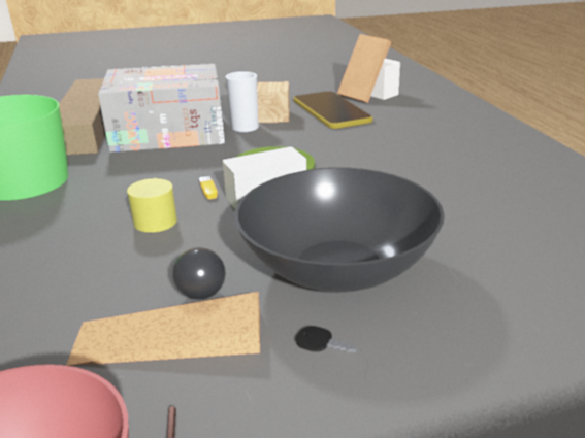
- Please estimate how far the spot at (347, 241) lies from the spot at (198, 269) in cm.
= 16
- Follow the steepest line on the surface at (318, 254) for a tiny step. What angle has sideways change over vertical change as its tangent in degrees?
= 90
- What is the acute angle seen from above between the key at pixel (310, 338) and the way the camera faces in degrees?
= 62
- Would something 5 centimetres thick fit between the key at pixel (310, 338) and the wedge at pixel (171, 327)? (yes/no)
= no
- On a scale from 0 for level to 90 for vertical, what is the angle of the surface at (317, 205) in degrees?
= 52
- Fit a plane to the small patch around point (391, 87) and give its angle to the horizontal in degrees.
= 90
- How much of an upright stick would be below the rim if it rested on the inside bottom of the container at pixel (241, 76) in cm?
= 7
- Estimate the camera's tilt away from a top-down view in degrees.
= 62
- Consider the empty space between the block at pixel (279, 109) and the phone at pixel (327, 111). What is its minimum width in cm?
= 2
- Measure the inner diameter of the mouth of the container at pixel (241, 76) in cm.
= 4
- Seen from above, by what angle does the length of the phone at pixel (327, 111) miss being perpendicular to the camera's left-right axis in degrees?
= 21
